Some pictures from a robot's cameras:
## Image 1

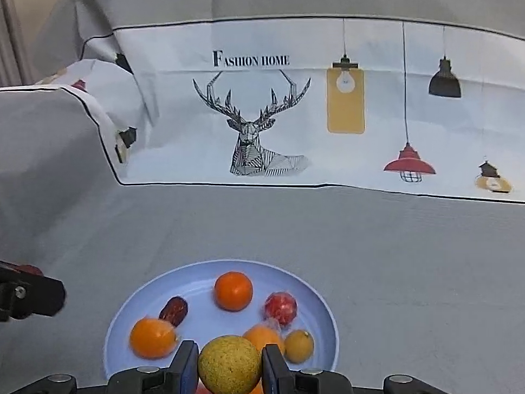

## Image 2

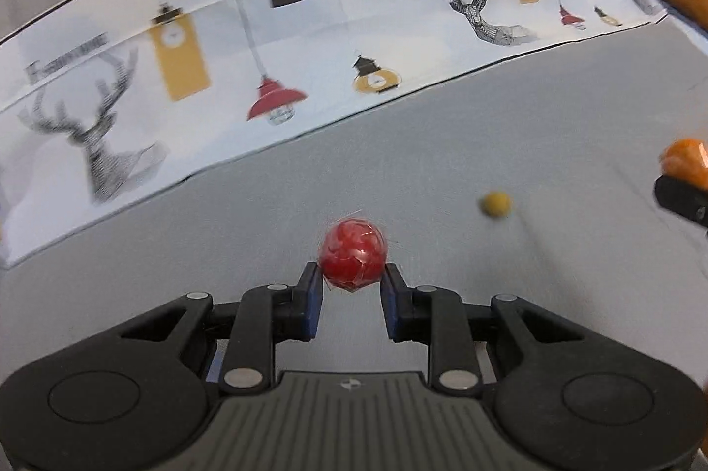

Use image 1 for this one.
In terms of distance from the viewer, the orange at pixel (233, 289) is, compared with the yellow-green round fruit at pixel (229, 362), farther.
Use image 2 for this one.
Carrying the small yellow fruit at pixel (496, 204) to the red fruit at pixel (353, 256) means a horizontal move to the left in the frame.
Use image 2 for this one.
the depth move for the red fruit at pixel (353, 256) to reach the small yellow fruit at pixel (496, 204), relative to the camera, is farther
